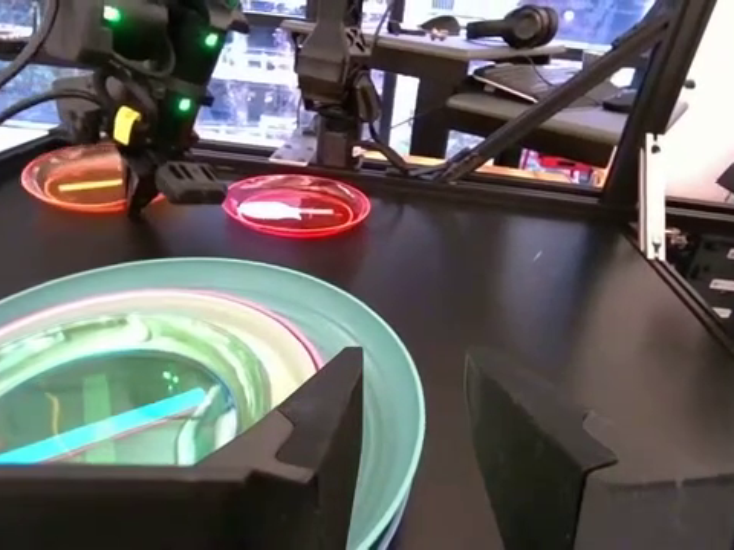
<question>Which of these two is further from the camera: pixel 185,147, pixel 9,420?</question>
<answer>pixel 185,147</answer>
<question>Pixel 587,214 is how far from the camera?</question>
<answer>0.620 m</answer>
<question>I need to know: is pixel 725,278 nearer the camera than pixel 673,440 is?</question>
<answer>no</answer>
<question>How far does the camera sit from pixel 714,126?</question>
<answer>2.636 m</answer>
<question>From this vantage point, how far off is pixel 268,194?</question>
<answer>0.547 m</answer>
<question>Measure how far pixel 9,420 and pixel 725,278 are from each other.</question>
<answer>0.754 m</answer>
